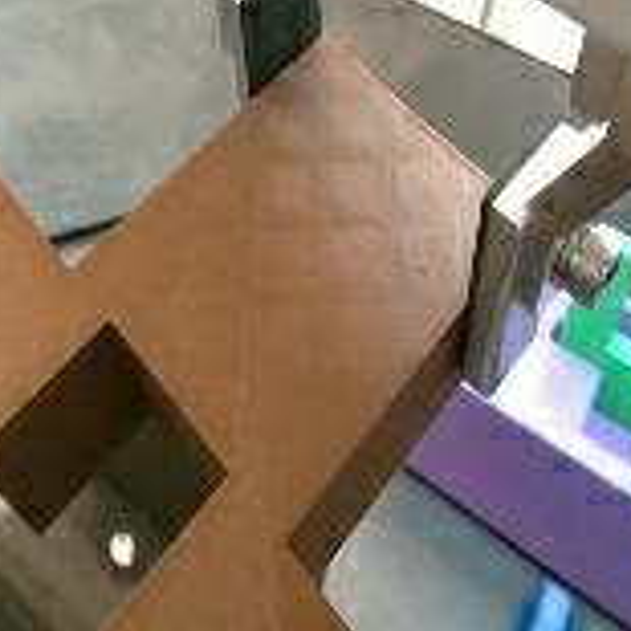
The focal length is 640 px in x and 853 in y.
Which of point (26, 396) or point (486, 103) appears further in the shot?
point (486, 103)

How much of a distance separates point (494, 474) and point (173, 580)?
0.822ft

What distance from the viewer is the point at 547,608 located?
27.3 centimetres

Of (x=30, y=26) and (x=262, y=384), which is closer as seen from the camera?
(x=262, y=384)

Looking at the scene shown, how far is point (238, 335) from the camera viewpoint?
124 mm

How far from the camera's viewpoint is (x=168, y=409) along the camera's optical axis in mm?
124

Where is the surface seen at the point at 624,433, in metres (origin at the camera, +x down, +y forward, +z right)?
(0.054, 0.375, 0.189)

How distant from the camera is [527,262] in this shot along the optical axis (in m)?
0.115

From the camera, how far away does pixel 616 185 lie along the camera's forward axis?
0.338 feet

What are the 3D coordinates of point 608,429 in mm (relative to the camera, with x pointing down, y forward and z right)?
(52, 375, 179)

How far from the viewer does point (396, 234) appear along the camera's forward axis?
0.133 meters

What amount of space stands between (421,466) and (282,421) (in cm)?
24.4

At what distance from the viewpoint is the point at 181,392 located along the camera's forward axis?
119 millimetres

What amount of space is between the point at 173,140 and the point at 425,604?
0.359m

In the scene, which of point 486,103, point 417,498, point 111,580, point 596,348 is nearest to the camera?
point 111,580

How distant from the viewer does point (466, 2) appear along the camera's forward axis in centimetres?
66.5

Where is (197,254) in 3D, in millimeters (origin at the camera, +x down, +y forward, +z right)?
(-9, 133, -24)

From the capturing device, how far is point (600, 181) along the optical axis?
0.343ft

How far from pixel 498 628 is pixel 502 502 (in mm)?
54

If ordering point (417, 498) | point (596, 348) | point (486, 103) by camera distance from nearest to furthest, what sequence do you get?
1. point (417, 498)
2. point (596, 348)
3. point (486, 103)

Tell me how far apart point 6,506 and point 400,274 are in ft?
0.706

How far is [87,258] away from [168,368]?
28 mm

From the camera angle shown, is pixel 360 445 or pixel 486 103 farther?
pixel 486 103
